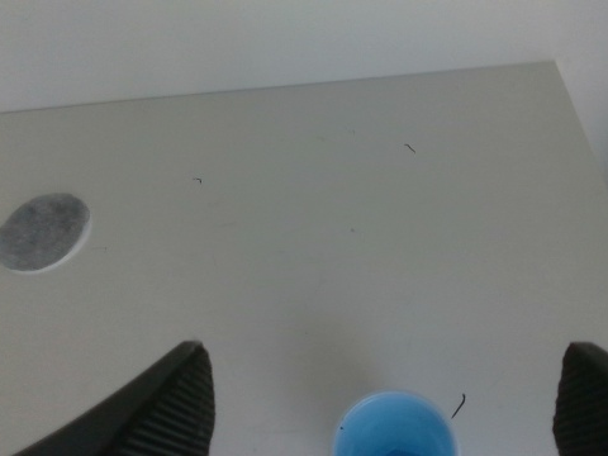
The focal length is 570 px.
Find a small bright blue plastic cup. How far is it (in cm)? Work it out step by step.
Pixel: (393, 426)
Opposite edges: (340, 423), (447, 423)
Apparent size = 447 − 340 = 107 px
Actual size ≈ 6.2 cm
Depth = focal length × actual size ÷ apparent size = 570 × 6.2 ÷ 107 = 33.0 cm
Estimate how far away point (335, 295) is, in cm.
46.8
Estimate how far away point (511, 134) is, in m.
0.552
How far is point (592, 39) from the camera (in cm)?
59.9
